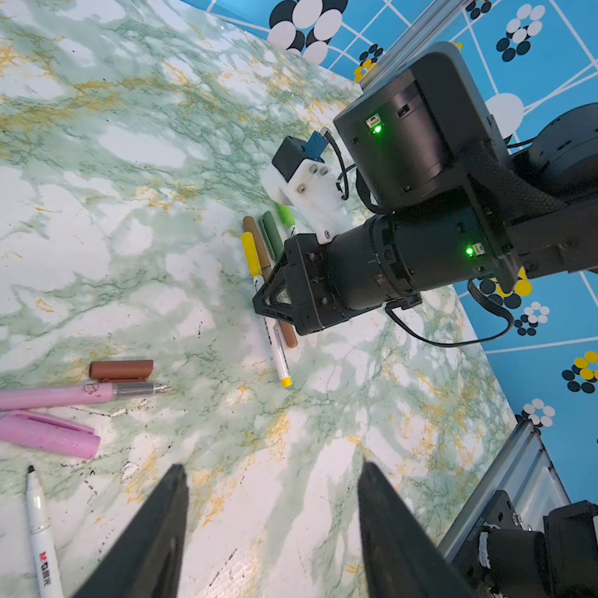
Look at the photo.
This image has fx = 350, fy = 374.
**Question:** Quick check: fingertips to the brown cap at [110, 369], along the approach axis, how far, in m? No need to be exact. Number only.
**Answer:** 0.13

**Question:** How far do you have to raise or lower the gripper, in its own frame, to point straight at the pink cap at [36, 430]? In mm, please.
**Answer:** down: 80

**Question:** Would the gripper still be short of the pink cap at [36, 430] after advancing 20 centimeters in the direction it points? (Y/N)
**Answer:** N

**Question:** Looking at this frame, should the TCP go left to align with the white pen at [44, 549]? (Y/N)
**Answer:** Y

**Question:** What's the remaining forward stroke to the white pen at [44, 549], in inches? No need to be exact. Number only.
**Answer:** 2

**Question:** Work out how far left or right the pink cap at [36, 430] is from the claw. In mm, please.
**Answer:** left: 136

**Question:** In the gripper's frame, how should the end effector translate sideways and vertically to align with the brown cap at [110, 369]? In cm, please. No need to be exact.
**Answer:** left: 11; down: 8

